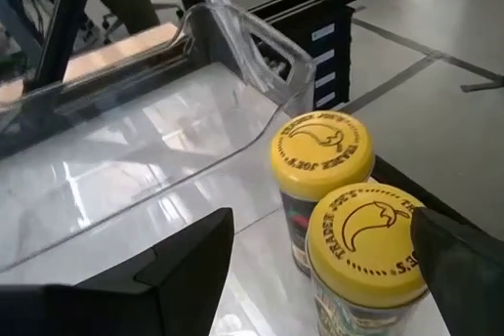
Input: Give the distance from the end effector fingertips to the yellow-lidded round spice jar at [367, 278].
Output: 22 millimetres.
